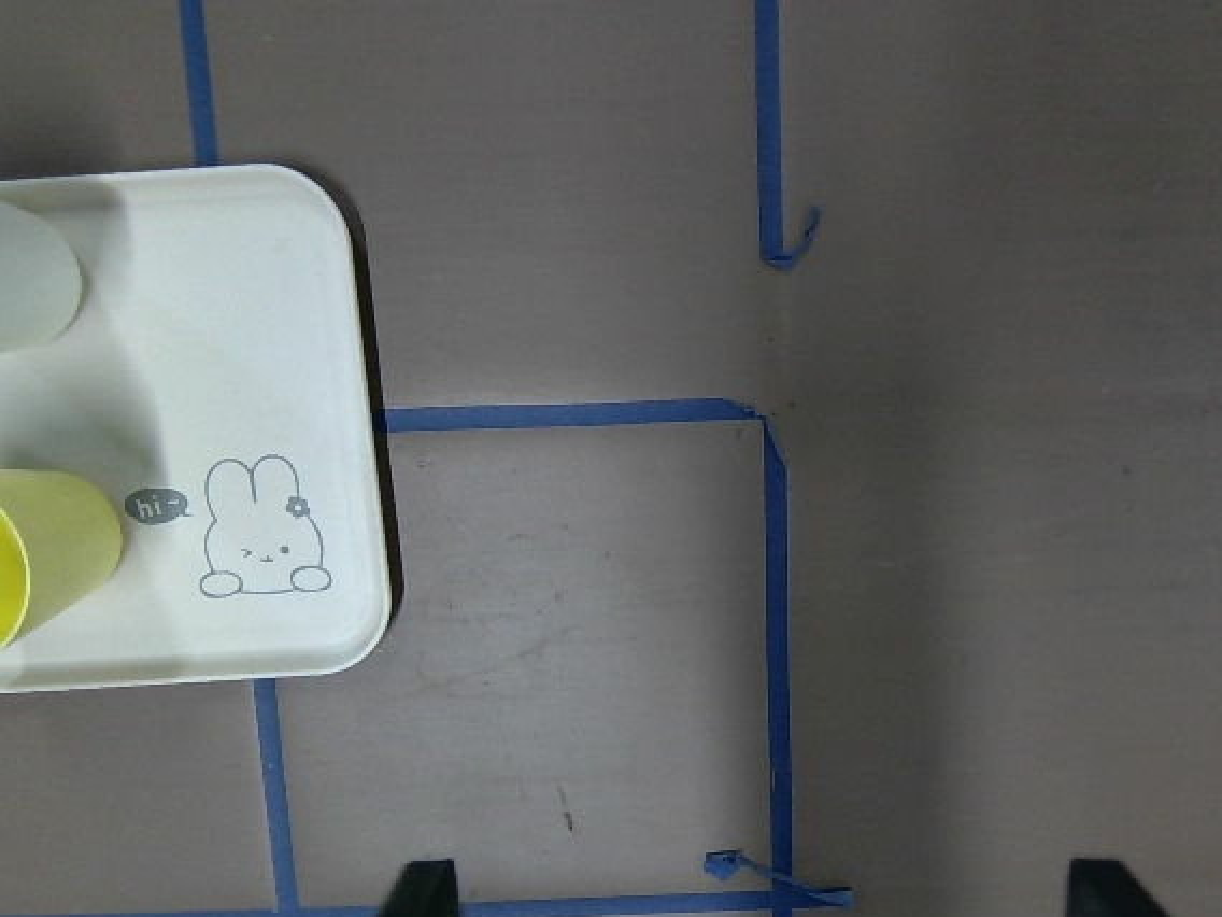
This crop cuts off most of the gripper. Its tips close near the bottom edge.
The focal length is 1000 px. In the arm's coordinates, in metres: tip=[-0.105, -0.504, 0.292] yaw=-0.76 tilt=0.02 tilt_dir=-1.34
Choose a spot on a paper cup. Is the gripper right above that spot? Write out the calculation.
Paper cup: at (39, 274)
Spot straight below the gripper: (713, 564)
Gap right in the image ≈ -0.270 m
Gap up in the image ≈ 0.130 m
Image right, in the arm's axes = (cos(yaw), sin(yaw)) = (cos(-0.76), sin(-0.76)) = (0.725, -0.689)
Image up, in the arm's axes = (-sin(yaw), cos(yaw)) = (0.689, 0.725)
Move = gap right × image right + gap up × image up = -0.270 × (0.725, -0.689) + 0.130 × (0.689, 0.725) = (-0.106, 0.280) m
New position = tip + move = (-0.105, -0.504) + (-0.106, 0.280) = (-0.211, -0.224) m
Distance to move = √((-0.106)² + 0.280²) = 0.299 m
Lined up (within 0.02 m)? 0.299 ≥ 0.02, so no
